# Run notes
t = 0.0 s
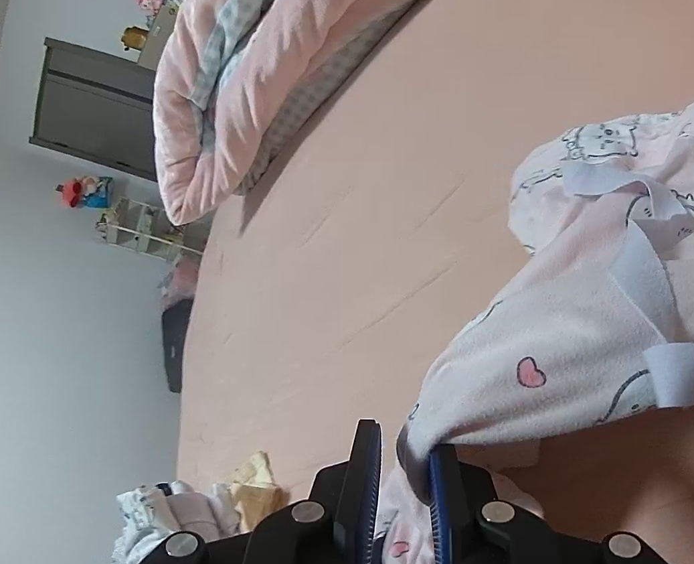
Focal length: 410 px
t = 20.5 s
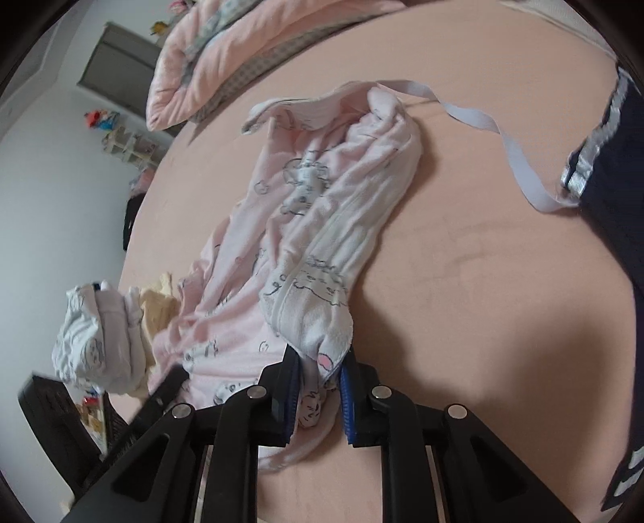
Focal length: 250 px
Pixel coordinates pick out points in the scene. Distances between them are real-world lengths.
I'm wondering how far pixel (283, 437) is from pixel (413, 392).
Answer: Around 84 millimetres.
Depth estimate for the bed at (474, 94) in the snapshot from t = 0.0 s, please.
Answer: Maybe 342 millimetres.
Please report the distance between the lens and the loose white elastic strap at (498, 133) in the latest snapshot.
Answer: It's 125 millimetres away.
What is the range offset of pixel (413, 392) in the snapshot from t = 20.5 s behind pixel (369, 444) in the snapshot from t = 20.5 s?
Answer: About 55 millimetres.
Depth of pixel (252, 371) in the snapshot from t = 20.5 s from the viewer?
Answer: Roughly 137 millimetres from the viewpoint.
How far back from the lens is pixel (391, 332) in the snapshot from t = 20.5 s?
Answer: 140 millimetres from the camera.
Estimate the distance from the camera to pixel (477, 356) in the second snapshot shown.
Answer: Around 106 millimetres.
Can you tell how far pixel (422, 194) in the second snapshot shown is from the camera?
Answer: Approximately 153 millimetres.
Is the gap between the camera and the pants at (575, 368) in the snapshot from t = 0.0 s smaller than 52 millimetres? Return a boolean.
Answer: False
